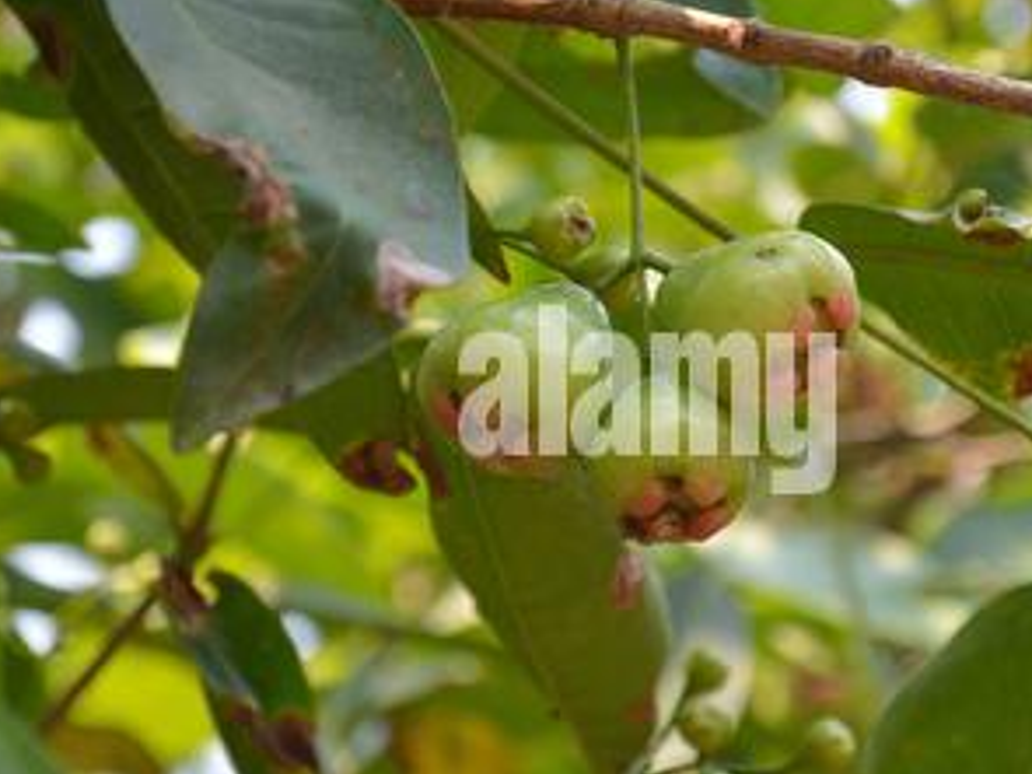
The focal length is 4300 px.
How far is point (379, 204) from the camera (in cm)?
58.1
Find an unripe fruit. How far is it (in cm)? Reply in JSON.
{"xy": [760, 288], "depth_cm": 61.6}
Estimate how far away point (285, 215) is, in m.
0.573
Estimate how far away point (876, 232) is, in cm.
69.0
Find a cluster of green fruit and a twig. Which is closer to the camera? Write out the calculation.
Cluster of green fruit: at (641, 397), depth ~ 61.0 cm
Twig: at (169, 572), depth ~ 77.7 cm
Depths: 61.0 < 77.7
Closer: cluster of green fruit
